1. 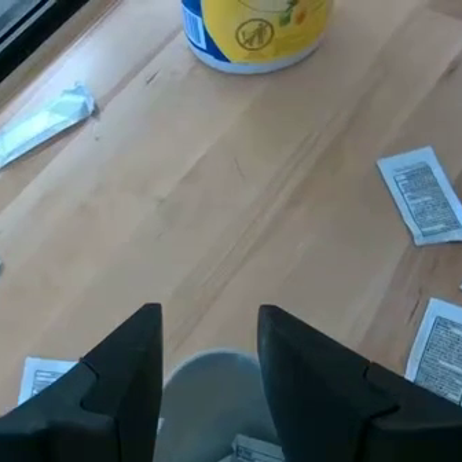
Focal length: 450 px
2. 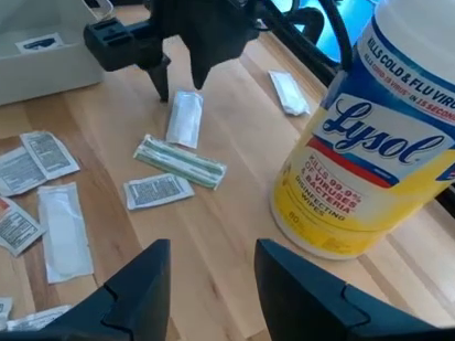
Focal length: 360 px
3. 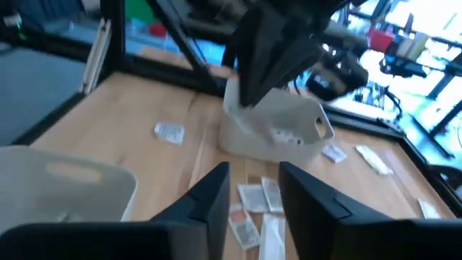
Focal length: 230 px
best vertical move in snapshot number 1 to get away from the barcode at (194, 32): down
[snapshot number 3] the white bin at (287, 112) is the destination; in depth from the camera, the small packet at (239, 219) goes farther
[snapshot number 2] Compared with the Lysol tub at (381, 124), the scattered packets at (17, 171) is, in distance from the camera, farther.
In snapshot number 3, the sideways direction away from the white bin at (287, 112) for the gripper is left.
